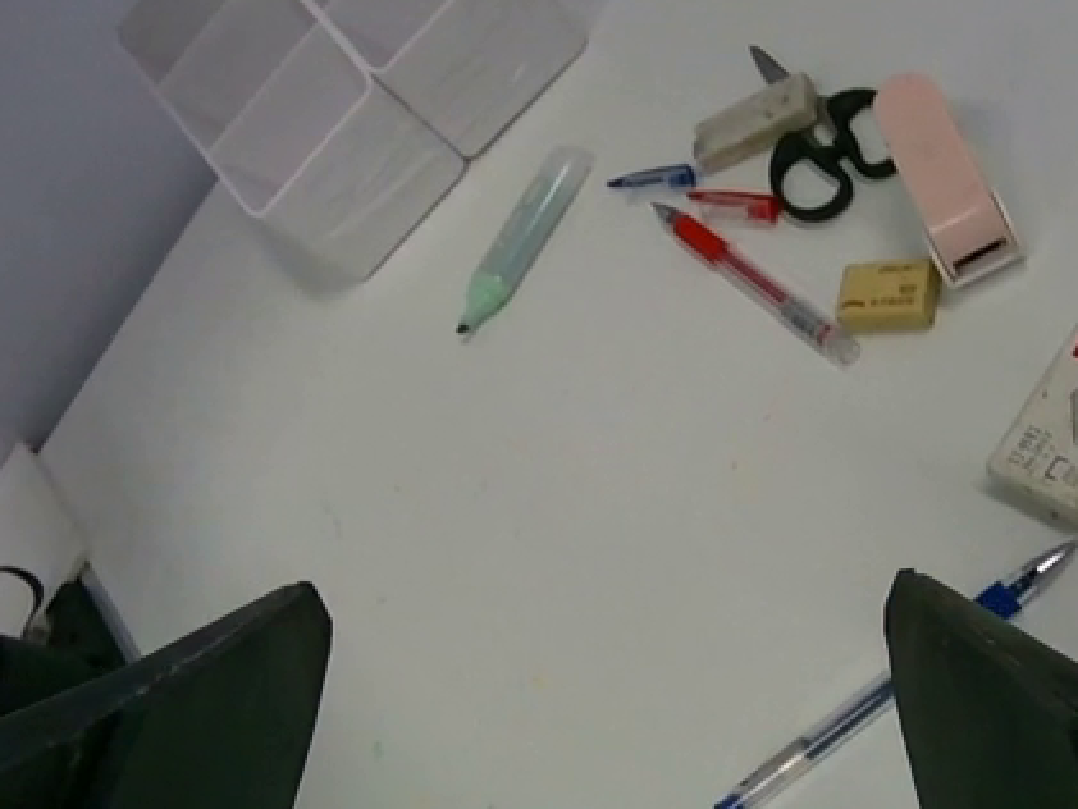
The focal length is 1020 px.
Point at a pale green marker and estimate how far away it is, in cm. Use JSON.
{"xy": [564, 170], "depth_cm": 48.0}
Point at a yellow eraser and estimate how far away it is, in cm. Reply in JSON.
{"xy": [882, 295], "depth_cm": 34.6}
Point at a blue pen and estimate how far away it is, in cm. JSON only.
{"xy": [843, 720], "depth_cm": 30.7}
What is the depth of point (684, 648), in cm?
35.2
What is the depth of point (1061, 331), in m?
0.316
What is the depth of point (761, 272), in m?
0.393
